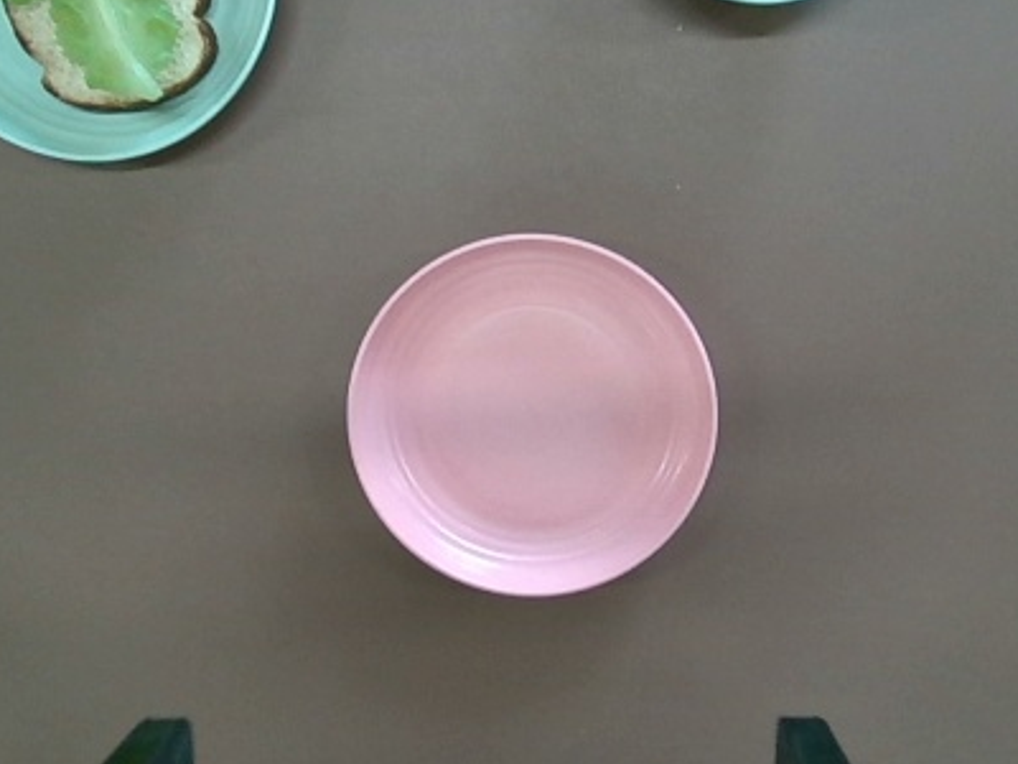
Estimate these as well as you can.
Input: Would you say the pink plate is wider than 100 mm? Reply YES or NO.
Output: YES.
